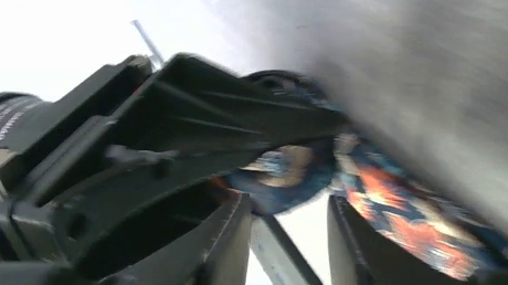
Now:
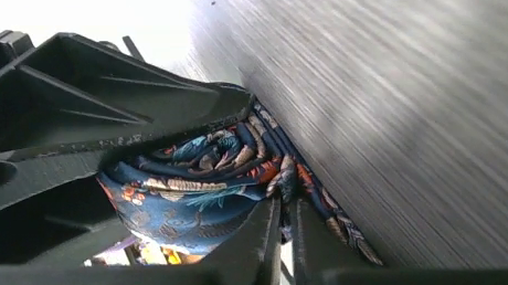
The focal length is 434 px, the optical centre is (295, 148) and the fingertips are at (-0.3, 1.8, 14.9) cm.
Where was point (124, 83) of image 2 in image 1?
[229, 98]
